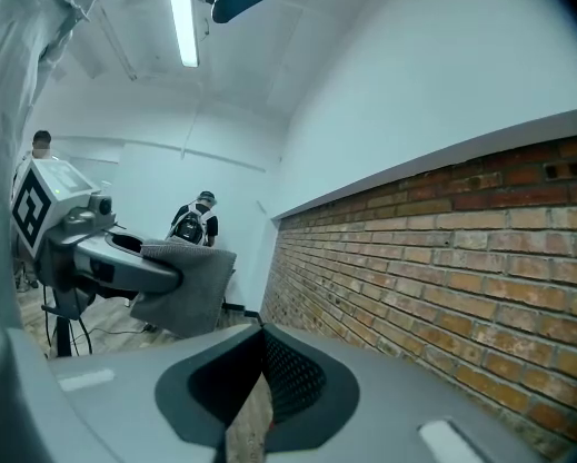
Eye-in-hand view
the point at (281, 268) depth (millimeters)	1838
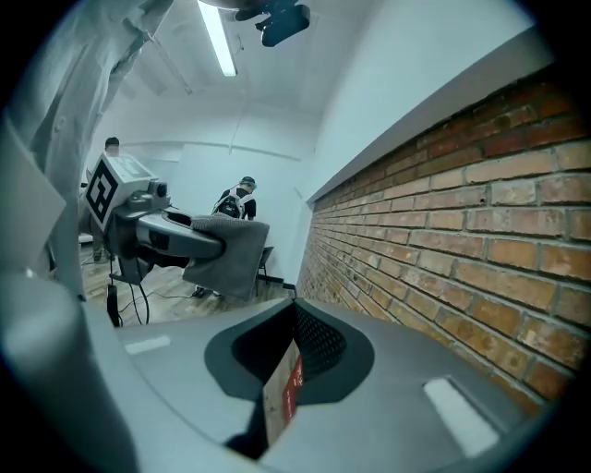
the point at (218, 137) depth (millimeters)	2058
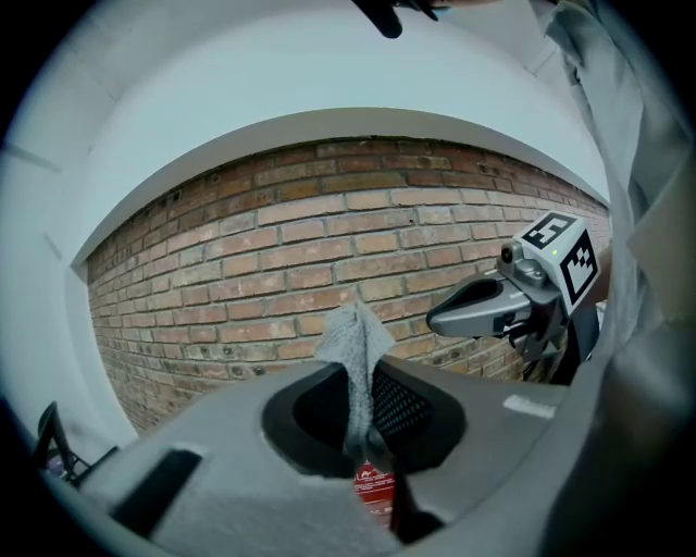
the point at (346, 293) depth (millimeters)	411
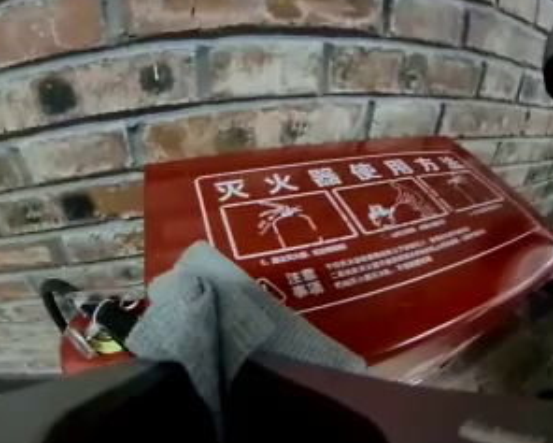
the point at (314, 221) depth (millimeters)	199
